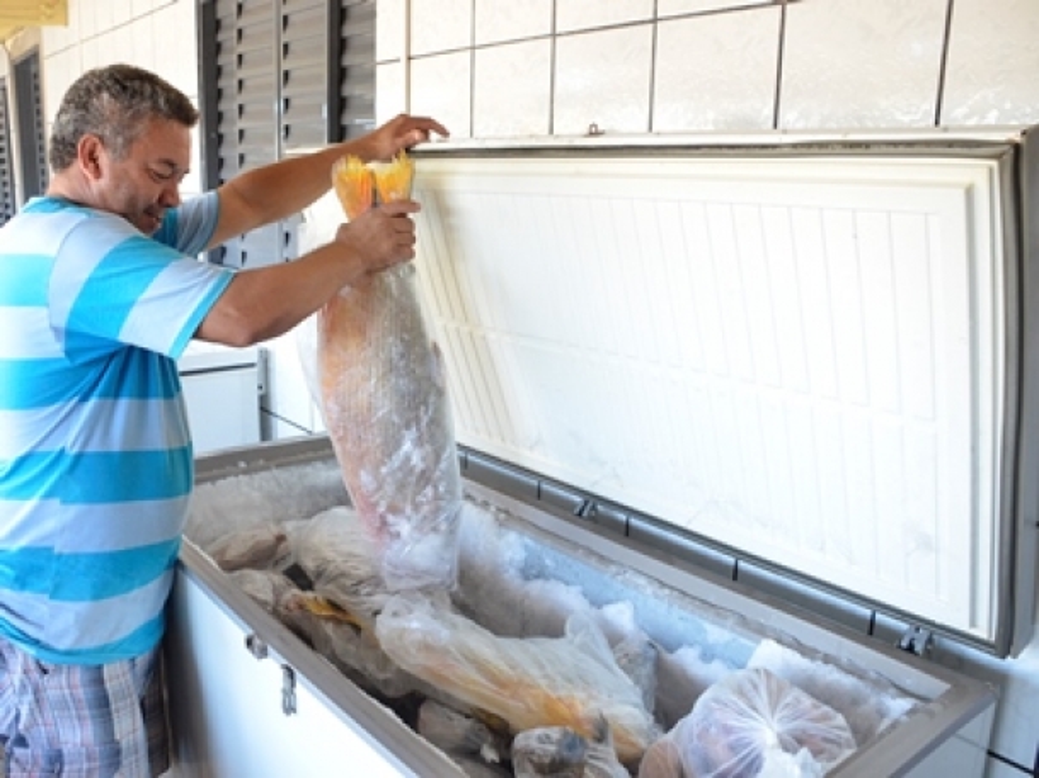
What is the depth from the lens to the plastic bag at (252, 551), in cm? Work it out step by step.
Opposite edges: (208, 553), (286, 536)
True size parallel to the image plane ≈ 13.9 cm
Apparent size = √((286 − 208)² + (553 − 536)²) = 80 px
Focal length ≈ 850 px
Depth = focal length × true size ÷ apparent size = 850 × 13.9 ÷ 80 = 147.7 cm
